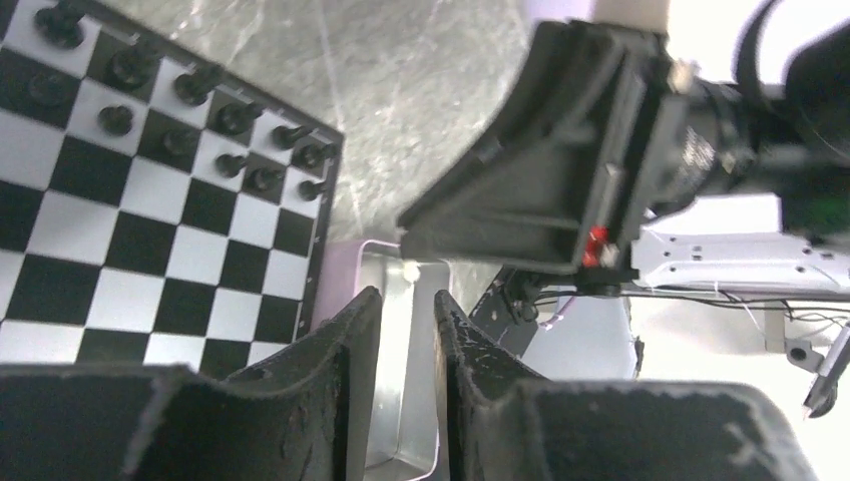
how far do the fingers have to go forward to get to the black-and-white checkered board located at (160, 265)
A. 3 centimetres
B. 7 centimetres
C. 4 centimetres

B. 7 centimetres

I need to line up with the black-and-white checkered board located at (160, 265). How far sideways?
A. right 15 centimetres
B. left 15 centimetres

B. left 15 centimetres

